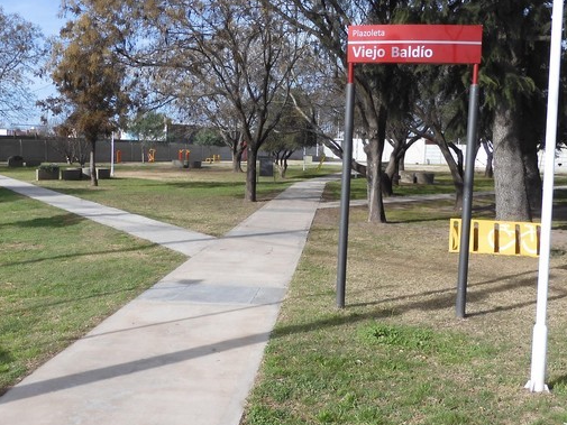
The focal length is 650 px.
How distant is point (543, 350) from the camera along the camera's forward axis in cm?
481

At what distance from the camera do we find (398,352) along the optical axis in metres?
5.73

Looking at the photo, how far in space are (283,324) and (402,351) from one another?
1.31 metres

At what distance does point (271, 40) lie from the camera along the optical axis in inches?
774

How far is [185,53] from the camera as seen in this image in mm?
20022

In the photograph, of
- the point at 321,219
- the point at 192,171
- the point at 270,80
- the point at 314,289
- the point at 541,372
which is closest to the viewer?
the point at 541,372

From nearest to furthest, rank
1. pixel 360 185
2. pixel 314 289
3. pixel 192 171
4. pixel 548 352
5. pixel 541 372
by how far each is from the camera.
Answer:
pixel 541 372 < pixel 548 352 < pixel 314 289 < pixel 360 185 < pixel 192 171

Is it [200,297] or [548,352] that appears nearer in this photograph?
[548,352]

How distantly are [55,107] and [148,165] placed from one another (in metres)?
32.1

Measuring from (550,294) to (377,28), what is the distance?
436cm

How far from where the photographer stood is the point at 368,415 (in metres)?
4.34

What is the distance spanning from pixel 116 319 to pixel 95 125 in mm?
25795

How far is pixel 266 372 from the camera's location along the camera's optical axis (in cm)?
513

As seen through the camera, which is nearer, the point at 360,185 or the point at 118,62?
the point at 118,62

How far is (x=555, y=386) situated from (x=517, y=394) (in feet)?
1.30

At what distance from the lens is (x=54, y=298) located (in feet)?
25.1

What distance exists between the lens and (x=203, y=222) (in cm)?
1616

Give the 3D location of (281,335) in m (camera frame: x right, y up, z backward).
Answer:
(-0.02, -1.16, -6.15)

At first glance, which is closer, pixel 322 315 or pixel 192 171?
pixel 322 315

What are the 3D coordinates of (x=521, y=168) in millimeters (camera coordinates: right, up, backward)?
(5344, 982, -14420)

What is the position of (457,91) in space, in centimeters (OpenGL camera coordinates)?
(405, 282, -1495)

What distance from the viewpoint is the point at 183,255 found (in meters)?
10.9

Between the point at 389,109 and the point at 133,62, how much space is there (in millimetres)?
7728
